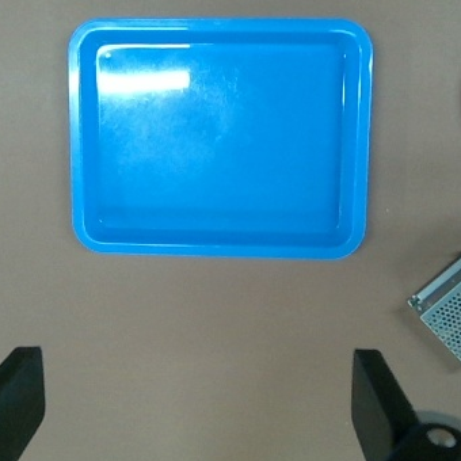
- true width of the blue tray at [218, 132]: 33 centimetres
